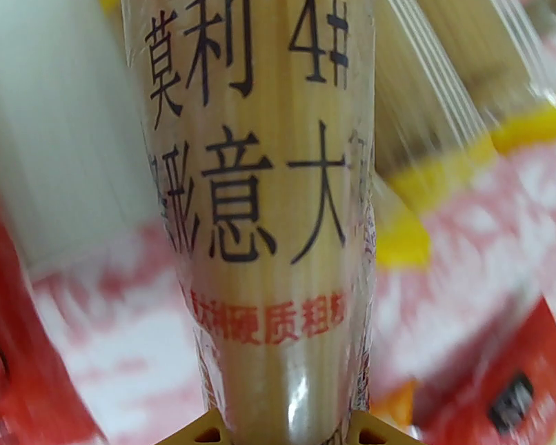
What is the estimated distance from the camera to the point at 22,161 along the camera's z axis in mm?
165

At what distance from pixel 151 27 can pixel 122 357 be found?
20.9cm

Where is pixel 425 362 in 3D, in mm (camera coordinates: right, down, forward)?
(98, 94, 291)

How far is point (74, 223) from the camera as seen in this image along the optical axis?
0.17 m

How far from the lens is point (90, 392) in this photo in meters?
0.22

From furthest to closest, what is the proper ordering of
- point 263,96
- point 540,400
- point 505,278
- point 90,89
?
point 505,278 → point 540,400 → point 90,89 → point 263,96

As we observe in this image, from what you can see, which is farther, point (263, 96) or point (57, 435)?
point (57, 435)

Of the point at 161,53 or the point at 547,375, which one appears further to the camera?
the point at 547,375

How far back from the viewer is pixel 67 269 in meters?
0.23

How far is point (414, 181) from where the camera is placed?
197 mm

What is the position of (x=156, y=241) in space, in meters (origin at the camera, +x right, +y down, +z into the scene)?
(-0.064, 0.010, 0.244)

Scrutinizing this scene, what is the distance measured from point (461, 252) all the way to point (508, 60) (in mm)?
148

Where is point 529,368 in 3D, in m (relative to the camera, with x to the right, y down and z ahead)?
(0.173, 0.103, 0.276)

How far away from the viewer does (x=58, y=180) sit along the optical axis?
0.17 metres

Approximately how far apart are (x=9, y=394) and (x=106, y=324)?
105mm

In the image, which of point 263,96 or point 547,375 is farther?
point 547,375

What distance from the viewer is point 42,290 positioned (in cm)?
21.8

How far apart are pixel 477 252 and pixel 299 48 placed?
1.017ft

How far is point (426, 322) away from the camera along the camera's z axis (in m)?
0.30

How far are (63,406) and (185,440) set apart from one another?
8.6 cm

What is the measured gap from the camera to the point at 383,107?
0.644 ft

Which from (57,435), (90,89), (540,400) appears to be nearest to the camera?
(57,435)

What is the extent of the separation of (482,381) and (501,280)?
0.288 ft
